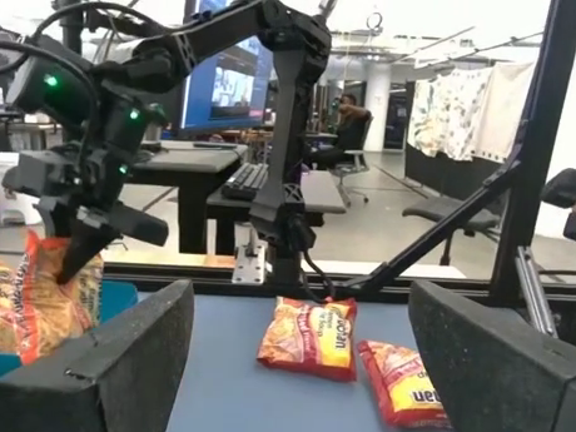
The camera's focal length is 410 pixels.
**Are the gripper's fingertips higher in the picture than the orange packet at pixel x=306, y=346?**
yes

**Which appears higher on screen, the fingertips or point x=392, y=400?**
the fingertips

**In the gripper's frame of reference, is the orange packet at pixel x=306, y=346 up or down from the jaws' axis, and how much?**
23cm down

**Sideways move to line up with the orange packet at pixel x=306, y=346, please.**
3cm right

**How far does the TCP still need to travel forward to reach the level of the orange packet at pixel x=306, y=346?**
roughly 30cm

